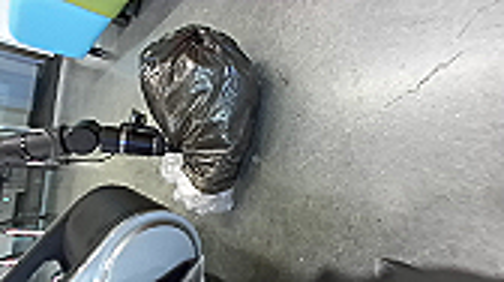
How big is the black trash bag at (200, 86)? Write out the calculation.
Actual size ≈ 27.1 cm
Edge pixels: (173, 38), (242, 161)
Size in pixels = √((242 − 173)² + (161 − 38)²) = 141 px
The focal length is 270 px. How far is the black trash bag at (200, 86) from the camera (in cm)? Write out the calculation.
Depth = focal length × actual size / size in pixels = 270 × 27.1 / 141 = 51.9 cm
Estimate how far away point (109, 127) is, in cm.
63.5
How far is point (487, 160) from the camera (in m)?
0.316
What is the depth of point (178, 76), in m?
0.493
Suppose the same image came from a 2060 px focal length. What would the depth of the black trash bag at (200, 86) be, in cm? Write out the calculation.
Depth = focal length × actual size / size in pixels = 2060 × 27.1 / 141 = 395.9 cm
